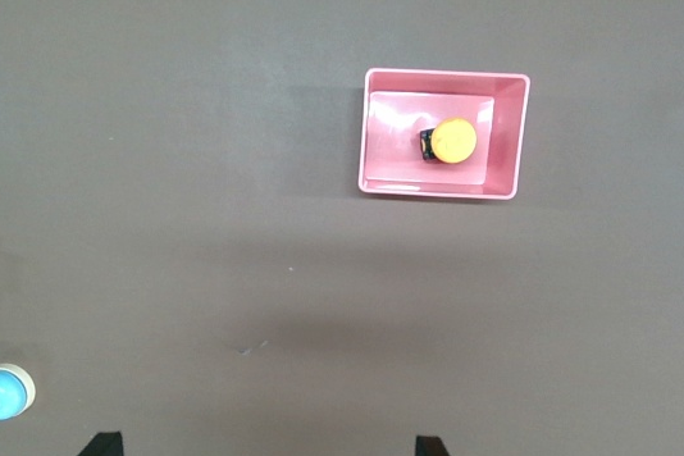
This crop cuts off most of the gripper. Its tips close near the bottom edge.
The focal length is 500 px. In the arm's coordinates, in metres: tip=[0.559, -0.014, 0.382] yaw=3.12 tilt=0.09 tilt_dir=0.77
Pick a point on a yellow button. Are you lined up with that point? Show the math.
Yellow button: pixel (452, 137)
Where the gripper would land: (314, 260)
Error right in the picture: about 0.125 m
Error up in the picture: about 0.123 m
Picture right, in the arm's axes = (cos(yaw), sin(yaw)) = (cos(3.12), sin(3.12)) = (-1.000, 0.022)
Picture up, in the arm's axes = (-sin(yaw), cos(yaw)) = (-0.022, -1.000)
Move = error right * picture right + error up * picture up = 0.125 * (-1.000, 0.022) + 0.123 * (-0.022, -1.000) = (-0.128, -0.120) m
New position = tip + move = (0.559, -0.014) + (-0.128, -0.120) = (0.431, -0.134) m
Distance to move = sqrt((-0.128)^2 + (-0.120)^2) = 0.175 m
Lined up (within 0.02 m)? 0.175 >= 0.02, so no
